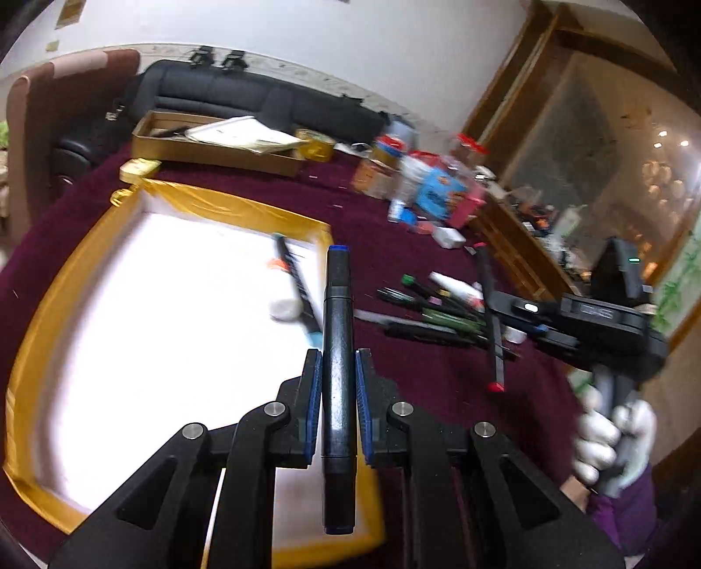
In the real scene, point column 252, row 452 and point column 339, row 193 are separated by 0.494 meters, point to point.
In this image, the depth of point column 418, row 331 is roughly 0.294 meters.
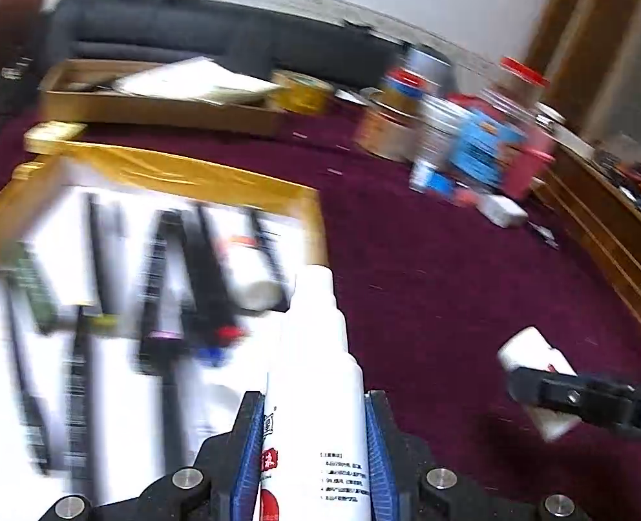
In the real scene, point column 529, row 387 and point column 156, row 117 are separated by 0.443 meters, point to point.
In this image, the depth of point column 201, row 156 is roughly 0.411 meters.
